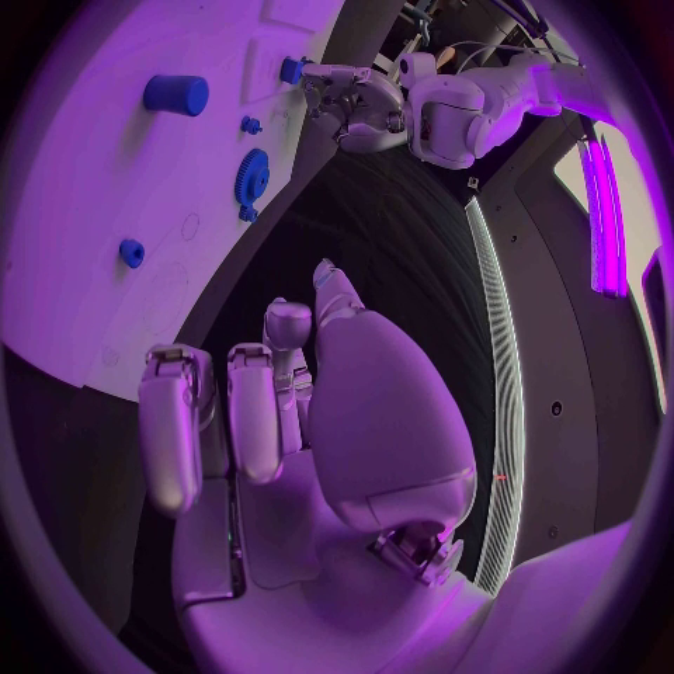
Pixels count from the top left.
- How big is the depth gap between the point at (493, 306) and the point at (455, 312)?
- Close to 24.3 centimetres.
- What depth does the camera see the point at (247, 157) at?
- Estimated at 16.4 centimetres.
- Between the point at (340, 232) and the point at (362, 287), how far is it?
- Close to 23.1 centimetres.
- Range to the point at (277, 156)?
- Depth: 22.9 centimetres.
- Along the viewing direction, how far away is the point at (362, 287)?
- The depth is 75.8 centimetres.
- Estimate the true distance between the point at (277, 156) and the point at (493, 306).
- ~187.1 centimetres
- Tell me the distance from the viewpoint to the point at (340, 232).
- It's roughly 79.3 centimetres from the lens.
